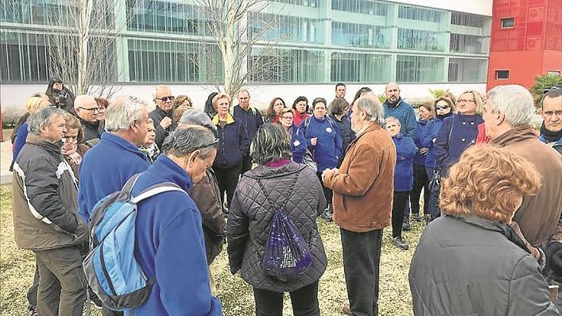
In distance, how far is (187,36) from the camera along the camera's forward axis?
64.4ft

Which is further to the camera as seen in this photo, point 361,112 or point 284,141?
point 361,112

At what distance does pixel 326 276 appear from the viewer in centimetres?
478

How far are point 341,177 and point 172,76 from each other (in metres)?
17.3

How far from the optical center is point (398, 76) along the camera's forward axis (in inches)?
1177

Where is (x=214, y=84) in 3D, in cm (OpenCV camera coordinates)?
(-298, -328, 2012)

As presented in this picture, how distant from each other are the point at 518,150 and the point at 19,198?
3.29 metres

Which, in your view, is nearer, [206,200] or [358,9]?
[206,200]

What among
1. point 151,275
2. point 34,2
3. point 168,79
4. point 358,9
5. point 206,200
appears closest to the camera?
point 151,275

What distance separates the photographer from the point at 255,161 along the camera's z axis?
303 centimetres

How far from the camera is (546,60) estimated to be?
3133cm

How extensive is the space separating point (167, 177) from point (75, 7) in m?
14.7

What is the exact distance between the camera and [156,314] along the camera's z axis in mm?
1997

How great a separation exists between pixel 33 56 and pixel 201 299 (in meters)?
16.9

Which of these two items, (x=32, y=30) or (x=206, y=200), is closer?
(x=206, y=200)

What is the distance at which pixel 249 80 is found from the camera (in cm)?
1986

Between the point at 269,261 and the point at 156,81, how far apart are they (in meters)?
17.3

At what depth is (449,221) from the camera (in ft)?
5.82

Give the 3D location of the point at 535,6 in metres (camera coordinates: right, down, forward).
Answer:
(16.91, -10.10, 29.97)

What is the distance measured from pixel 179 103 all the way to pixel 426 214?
4.08 meters

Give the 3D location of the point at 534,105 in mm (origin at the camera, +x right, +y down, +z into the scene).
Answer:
(1413, -291, 2510)

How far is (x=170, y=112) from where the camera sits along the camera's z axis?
18.1 feet

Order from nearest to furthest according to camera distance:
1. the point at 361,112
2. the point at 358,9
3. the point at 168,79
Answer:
the point at 361,112 < the point at 168,79 < the point at 358,9
